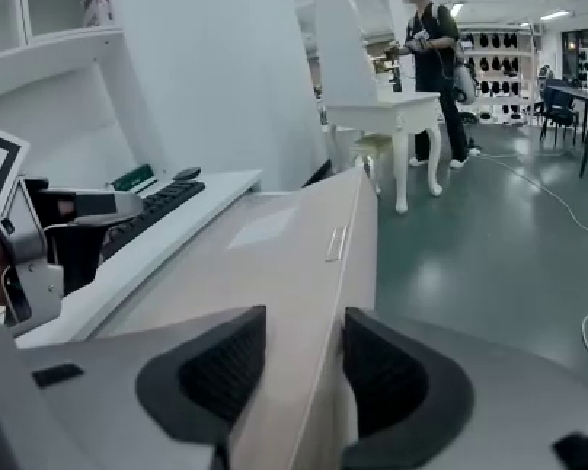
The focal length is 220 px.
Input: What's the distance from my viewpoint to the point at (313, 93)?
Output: Roughly 1944 millimeters
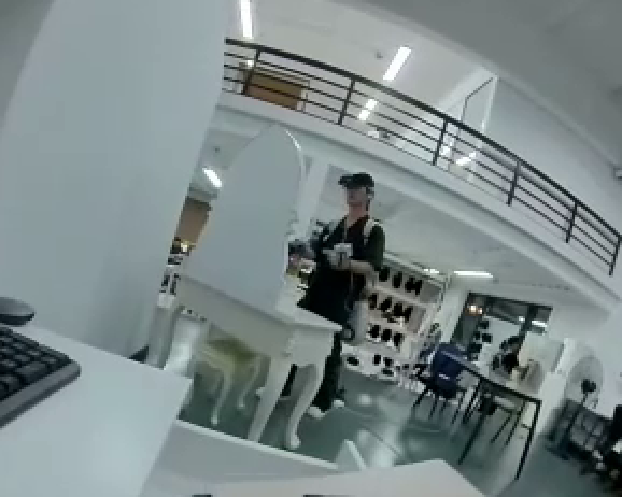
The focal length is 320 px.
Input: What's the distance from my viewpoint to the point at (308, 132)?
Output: Roughly 4154 millimeters
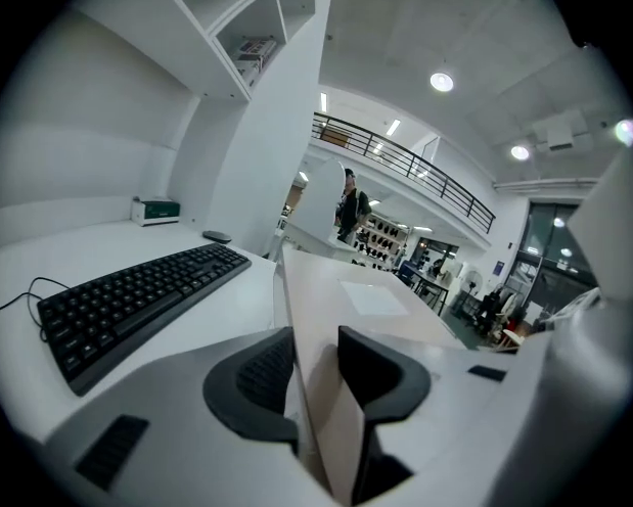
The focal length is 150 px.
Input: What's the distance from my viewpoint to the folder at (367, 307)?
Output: Roughly 154 millimeters
